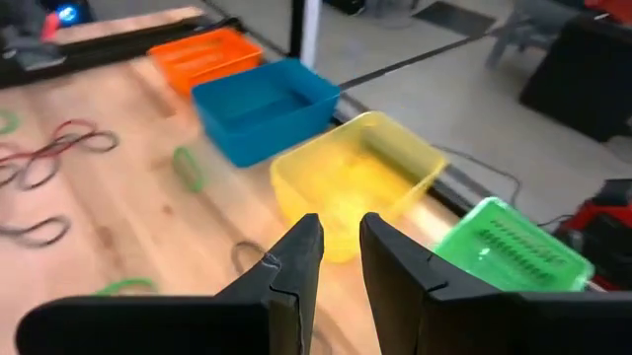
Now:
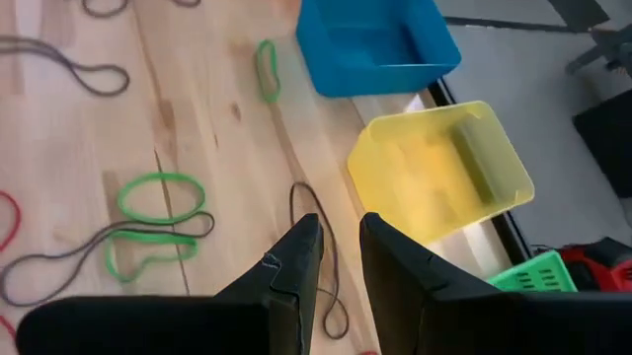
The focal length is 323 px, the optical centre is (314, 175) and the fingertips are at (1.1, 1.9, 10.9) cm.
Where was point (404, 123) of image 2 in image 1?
[311, 155]
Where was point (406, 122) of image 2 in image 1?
[312, 154]
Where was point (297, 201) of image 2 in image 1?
[243, 257]
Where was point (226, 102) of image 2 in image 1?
[157, 206]
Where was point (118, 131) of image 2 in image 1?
[64, 267]
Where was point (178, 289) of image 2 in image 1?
out of view
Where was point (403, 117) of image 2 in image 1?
[305, 150]
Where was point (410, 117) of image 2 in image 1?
[311, 148]
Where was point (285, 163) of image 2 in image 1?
[223, 232]
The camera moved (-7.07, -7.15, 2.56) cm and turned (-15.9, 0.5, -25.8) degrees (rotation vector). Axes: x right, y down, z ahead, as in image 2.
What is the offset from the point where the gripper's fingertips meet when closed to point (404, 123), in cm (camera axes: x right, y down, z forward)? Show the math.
Match in image 1: (311, 155)
Lens distortion: small
Corrected for the turn = (311, 155) rotated by (15.9, -0.5, 25.8) degrees = (338, 64)
Shift in x = 338 - 404 = -66 px
Pixels from centre = 338 - 314 = 24 px
Depth = (focal length · move right - pixels from centre · move ahead) / shift = (323 · (-7.07) - 24 · 2.56) / (-66) = (-2283.61 - 61.44) / (-66) = -2345.05 / (-66) = 35.5 cm
Right of the camera = (x - centre x) · depth / focal length = (404 - 314) · 35.5 / 323 = 9.9 cm
Down from the camera = (y - centre y) · depth / focal length = (123 - 175) · 35.5 / 323 = -5.7 cm
Offset = (right, down, depth) - fingertips = (9.9, -5.7, 35.5) - (1.1, 1.9, 10.9) = (8.8, -7.6, 24.6) cm
Would closing now pinch that exact spot? no
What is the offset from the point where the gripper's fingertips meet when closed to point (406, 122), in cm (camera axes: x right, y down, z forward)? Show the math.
Match in image 1: (312, 154)
Lens distortion: small
Corrected for the turn = (312, 154) rotated by (15.9, -0.5, 25.8) degrees = (340, 64)
Shift in x = 340 - 406 = -66 px
Pixels from centre = 340 - 314 = 26 px
Depth = (focal length · move right - pixels from centre · move ahead) / shift = (323 · (-7.07) - 26 · 2.56) / (-66) = (-2283.61 - 66.56) / (-66) = -2350.17 / (-66) = 35.6 cm
Right of the camera = (x - centre x) · depth / focal length = (406 - 314) · 35.6 / 323 = 10.1 cm
Down from the camera = (y - centre y) · depth / focal length = (122 - 175) · 35.6 / 323 = -5.8 cm
Offset = (right, down, depth) - fingertips = (10.1, -5.8, 35.6) - (1.1, 1.9, 10.9) = (9.0, -7.7, 24.7) cm
Would closing now pinch that exact spot? no
